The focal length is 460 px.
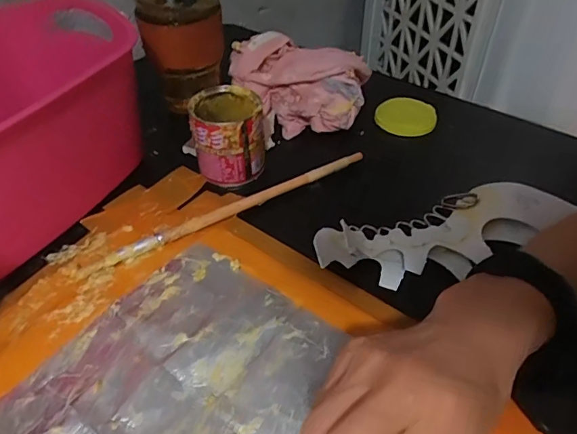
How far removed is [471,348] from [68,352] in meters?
0.25

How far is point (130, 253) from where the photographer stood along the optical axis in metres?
0.36

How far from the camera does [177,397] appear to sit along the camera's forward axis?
283 millimetres

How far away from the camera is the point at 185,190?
42.3 cm

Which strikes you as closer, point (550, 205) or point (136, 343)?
point (136, 343)

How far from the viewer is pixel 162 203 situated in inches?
16.10

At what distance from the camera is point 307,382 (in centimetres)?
28.7

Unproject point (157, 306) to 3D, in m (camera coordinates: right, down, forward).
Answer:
(-0.094, 0.064, 0.329)

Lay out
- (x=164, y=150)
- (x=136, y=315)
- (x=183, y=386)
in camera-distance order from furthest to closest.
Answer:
1. (x=164, y=150)
2. (x=136, y=315)
3. (x=183, y=386)

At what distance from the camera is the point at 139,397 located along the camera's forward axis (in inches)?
11.12

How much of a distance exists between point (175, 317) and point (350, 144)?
256 millimetres

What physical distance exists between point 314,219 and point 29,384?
248 millimetres

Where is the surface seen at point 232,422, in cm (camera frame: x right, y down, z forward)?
(-3.3, 12.2, 27.2)

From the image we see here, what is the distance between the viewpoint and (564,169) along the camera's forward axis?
0.47m

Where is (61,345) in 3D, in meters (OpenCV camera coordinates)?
(-0.152, 0.086, 0.307)

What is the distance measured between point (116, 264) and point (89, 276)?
2.1 centimetres

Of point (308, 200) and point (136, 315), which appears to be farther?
point (308, 200)

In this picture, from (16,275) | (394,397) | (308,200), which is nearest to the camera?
(394,397)

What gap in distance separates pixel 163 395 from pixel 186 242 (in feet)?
0.41

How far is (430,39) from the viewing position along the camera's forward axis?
0.66 metres

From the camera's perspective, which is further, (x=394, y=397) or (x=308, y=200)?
(x=308, y=200)

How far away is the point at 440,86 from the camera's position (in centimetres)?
68.9

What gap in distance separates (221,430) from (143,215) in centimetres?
20.1
